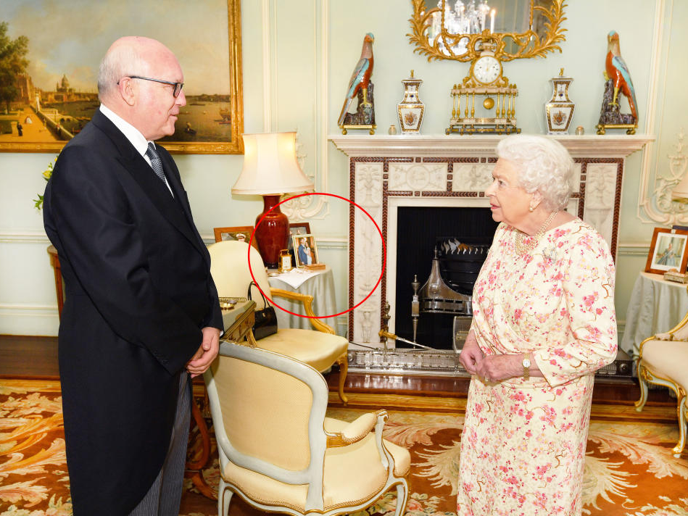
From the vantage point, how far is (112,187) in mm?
1320

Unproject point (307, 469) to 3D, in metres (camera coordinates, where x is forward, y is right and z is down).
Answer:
(1.58, -0.11, 0.62)

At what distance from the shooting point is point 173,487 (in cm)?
175

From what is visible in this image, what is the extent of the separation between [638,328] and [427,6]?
265 centimetres

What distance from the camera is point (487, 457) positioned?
1.62 meters

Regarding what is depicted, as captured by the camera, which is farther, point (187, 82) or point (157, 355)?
point (187, 82)

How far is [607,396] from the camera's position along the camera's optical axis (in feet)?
11.0

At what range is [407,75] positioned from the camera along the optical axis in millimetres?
3988

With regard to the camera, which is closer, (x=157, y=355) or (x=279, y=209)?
(x=157, y=355)

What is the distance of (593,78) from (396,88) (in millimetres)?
1394

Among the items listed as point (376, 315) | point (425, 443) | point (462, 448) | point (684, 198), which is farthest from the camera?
point (376, 315)

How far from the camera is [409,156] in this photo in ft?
13.0

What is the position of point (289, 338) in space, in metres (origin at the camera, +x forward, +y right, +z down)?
(3.04, -0.30, 0.45)

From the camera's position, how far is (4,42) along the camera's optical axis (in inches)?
164

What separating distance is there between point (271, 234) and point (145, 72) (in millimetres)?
2311

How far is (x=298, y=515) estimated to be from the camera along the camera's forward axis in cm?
162

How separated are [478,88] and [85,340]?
3308 millimetres

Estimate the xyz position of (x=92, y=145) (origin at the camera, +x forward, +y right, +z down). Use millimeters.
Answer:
(1345, -622, -279)

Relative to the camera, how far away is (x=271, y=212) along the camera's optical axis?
3747 millimetres

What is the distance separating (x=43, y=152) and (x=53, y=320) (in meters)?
1.38

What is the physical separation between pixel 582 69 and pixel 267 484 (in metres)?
3.57

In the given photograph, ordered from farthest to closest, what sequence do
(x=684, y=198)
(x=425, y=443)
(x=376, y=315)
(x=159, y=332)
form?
(x=376, y=315) > (x=684, y=198) > (x=425, y=443) > (x=159, y=332)

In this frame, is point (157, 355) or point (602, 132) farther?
point (602, 132)
